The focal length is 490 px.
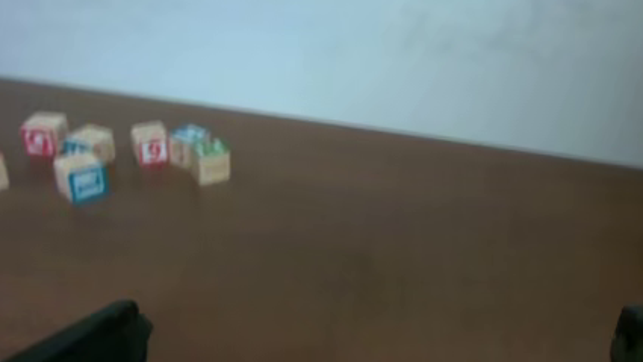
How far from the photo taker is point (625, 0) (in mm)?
505

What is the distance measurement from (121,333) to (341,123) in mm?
566

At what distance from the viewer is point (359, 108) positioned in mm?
630

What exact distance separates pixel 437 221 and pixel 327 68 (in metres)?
0.251

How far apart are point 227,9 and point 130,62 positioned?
15.4 centimetres

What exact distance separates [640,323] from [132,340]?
9.2 cm

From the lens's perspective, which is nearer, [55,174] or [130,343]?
[130,343]

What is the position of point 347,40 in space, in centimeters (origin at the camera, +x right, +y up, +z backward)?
(3.2, 17.1, -58.8)

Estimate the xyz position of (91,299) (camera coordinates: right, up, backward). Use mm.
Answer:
(-157, -81, -365)

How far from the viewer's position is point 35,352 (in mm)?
77

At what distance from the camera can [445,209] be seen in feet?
1.611

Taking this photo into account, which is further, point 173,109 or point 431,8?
point 173,109

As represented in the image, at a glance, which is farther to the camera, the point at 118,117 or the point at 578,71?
the point at 118,117

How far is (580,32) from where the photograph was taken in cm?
53.2

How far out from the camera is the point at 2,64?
2.260ft

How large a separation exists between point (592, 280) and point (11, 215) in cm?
49.7

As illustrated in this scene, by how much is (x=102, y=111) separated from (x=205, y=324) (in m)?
0.384

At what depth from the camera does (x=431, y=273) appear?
0.406m

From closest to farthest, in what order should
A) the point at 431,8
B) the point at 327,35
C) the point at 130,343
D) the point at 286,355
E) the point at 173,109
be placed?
the point at 130,343, the point at 286,355, the point at 431,8, the point at 327,35, the point at 173,109

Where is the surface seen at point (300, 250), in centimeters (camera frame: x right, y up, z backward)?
(-1.6, -5.8, -42.2)

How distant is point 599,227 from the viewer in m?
0.479

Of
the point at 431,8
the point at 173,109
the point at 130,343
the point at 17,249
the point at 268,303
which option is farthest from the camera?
the point at 173,109

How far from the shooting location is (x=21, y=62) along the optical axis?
26.87 inches
